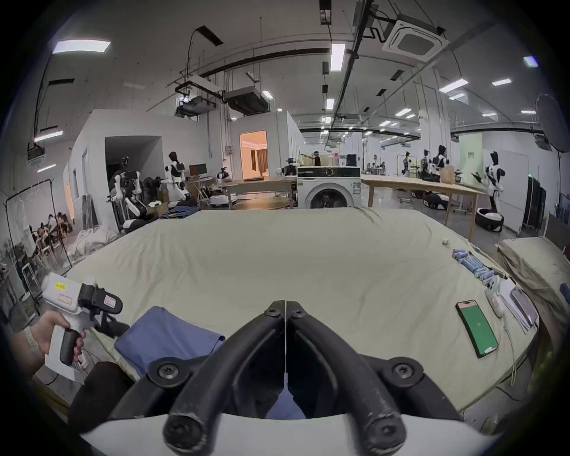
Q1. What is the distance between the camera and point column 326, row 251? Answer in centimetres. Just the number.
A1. 55.6

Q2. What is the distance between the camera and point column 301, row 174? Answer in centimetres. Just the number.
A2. 145.6

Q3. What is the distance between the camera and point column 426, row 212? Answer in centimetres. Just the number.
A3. 284.8

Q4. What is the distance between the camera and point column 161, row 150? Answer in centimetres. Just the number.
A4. 376.2

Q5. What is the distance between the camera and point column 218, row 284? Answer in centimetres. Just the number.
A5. 41.2

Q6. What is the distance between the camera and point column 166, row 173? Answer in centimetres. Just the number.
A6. 311.9

